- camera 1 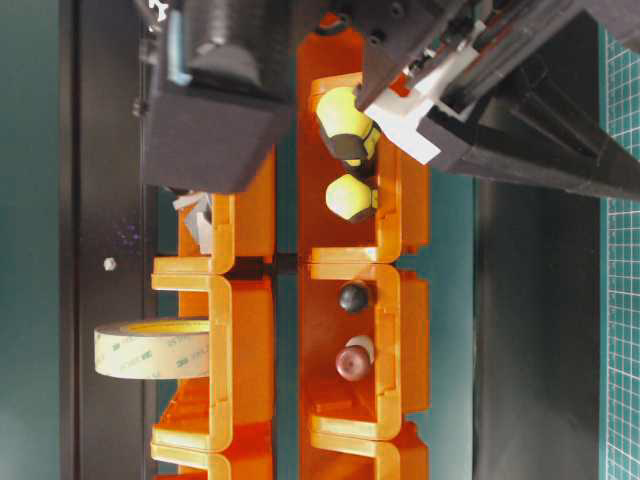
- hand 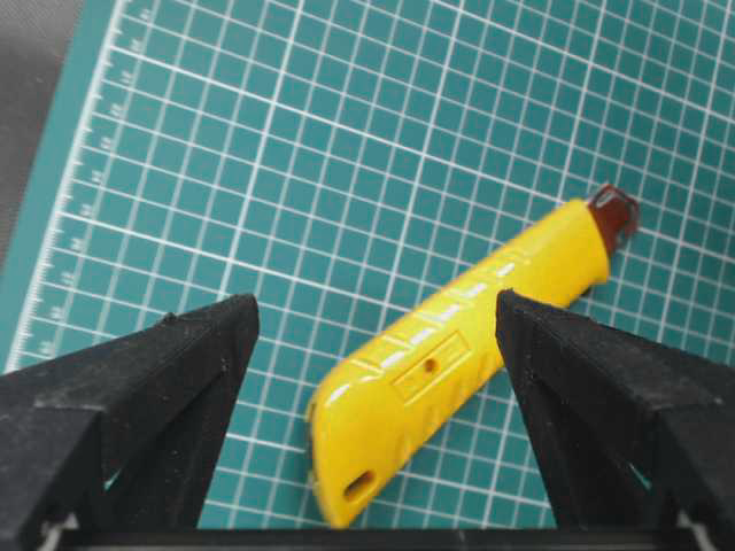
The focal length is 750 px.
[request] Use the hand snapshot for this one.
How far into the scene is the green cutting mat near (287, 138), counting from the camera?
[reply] around 228 mm
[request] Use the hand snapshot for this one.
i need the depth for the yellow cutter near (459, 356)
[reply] around 223 mm
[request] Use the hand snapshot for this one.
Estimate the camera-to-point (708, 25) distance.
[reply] around 266 mm
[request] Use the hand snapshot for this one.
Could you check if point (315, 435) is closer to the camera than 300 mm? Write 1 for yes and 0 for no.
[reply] 1
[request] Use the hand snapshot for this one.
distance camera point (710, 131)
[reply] around 266 mm
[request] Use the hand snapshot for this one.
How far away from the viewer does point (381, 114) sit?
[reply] around 235 mm
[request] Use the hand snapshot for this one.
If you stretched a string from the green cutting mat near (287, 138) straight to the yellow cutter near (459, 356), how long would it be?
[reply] around 84 mm
